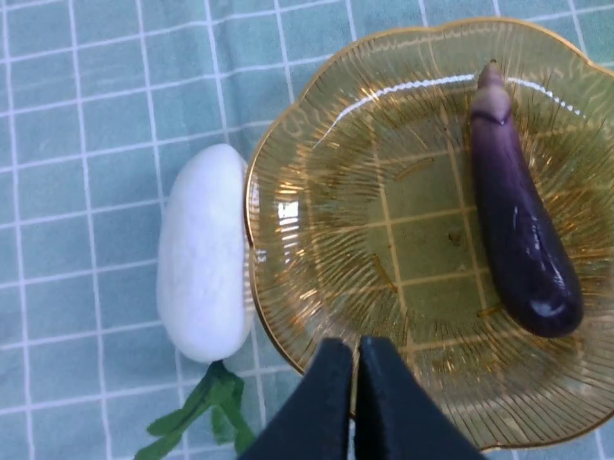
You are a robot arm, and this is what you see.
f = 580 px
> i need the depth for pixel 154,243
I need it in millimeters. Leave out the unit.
376
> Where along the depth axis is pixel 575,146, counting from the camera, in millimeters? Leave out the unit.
341
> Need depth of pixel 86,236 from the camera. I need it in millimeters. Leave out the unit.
383
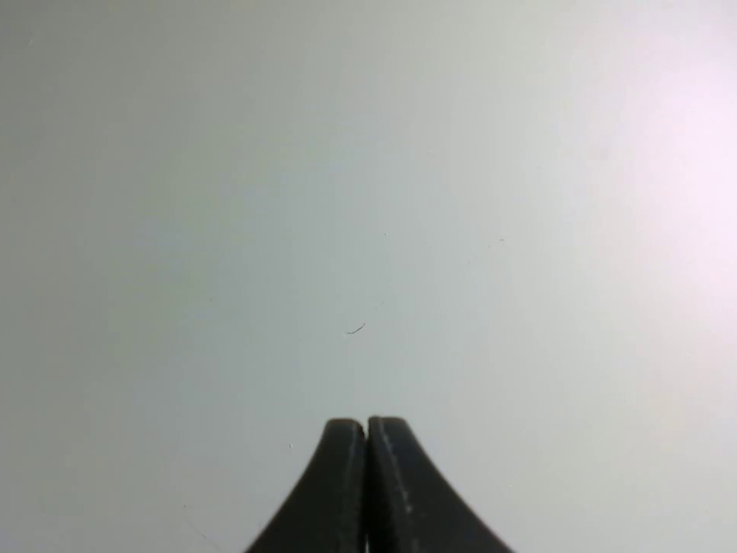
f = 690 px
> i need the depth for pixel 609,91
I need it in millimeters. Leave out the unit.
809
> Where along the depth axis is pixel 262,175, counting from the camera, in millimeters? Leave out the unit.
830
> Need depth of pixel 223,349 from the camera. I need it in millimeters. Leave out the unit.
827
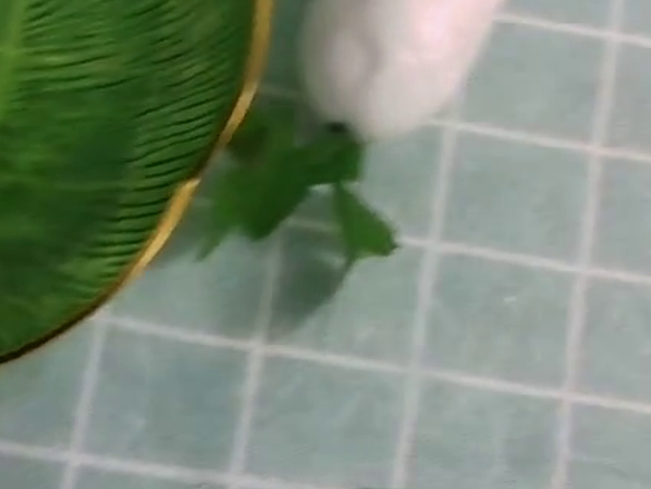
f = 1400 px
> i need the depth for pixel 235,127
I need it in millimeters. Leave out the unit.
400
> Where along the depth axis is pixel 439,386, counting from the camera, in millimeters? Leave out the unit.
422
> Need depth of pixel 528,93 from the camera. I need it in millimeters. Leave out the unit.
450
